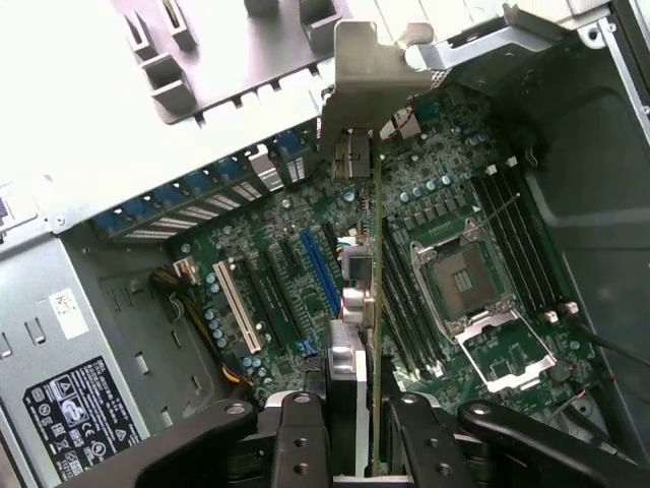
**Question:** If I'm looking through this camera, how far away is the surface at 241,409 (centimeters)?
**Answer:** The depth is 10.0 cm.

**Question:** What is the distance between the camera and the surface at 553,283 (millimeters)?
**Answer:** About 368 mm.

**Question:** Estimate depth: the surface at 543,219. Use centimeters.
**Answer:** Approximately 37.0 cm.

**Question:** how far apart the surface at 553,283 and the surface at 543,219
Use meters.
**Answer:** My estimate is 0.060 m.

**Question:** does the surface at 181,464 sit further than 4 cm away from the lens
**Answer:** yep

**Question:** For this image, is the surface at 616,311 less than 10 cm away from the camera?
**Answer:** nope

